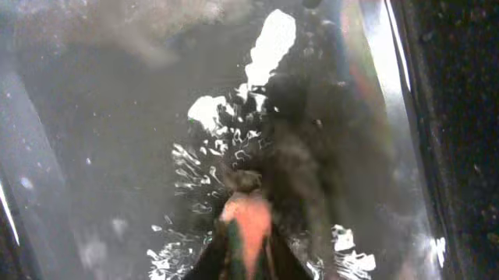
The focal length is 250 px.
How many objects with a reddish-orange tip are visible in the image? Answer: One object.
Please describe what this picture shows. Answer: The picture shows a blurry close-up of a clear, shiny surface with irregular white patches over a dark background, with an out-of-focus object with a reddish-orange tip at the bottom.
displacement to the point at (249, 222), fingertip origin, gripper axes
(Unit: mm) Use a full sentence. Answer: Shift 1 millimeter to the right, 10 millimeters up and 6 millimeters back.
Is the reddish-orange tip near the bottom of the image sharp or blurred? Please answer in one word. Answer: Blurred.
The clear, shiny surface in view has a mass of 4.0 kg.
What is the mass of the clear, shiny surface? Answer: The mass of the clear, shiny surface is 4.0 kg.
